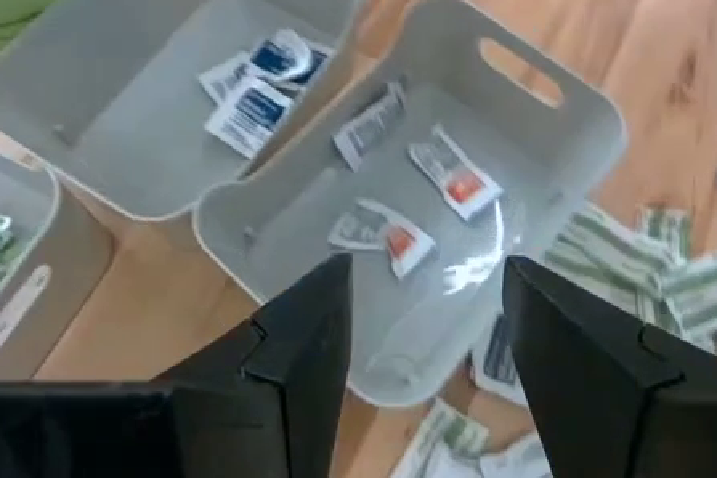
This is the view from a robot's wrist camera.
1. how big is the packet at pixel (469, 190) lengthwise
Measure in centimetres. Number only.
6
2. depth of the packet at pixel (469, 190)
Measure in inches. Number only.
13
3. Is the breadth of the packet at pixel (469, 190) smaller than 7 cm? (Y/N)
Y
